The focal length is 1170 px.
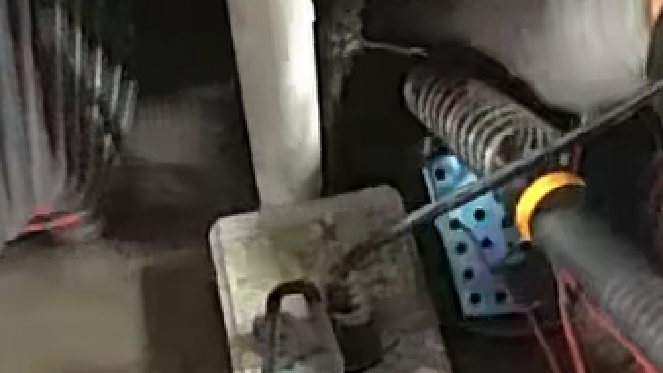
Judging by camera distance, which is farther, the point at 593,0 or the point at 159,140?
the point at 159,140

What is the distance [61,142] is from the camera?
430mm

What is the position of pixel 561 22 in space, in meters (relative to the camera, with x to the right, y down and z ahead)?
(0.074, -0.053, 0.375)

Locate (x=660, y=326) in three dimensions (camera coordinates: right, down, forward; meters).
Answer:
(0.086, 0.037, 0.299)

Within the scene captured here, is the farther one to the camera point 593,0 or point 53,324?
point 53,324

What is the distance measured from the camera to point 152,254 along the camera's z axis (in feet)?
1.584

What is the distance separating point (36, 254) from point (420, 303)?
16.0 cm

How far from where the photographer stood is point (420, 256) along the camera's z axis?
43.7 centimetres

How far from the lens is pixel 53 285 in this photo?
0.473 m

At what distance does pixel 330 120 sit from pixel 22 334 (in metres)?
0.146

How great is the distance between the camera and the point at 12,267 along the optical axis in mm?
473

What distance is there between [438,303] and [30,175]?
15.2cm

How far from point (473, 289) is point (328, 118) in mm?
86

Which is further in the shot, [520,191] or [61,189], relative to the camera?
[61,189]

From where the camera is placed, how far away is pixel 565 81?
1.237ft

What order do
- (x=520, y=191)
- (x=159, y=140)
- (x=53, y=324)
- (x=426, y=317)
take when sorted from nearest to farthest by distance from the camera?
(x=520, y=191) < (x=426, y=317) < (x=53, y=324) < (x=159, y=140)

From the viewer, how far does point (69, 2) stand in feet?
1.417

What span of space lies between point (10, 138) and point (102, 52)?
100 mm

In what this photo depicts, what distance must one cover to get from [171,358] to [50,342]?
4.7cm

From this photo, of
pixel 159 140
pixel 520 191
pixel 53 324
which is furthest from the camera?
pixel 159 140

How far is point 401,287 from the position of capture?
1.395ft

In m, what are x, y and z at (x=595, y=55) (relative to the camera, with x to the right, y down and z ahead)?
(0.083, -0.041, 0.366)

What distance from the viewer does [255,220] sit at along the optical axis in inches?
17.76
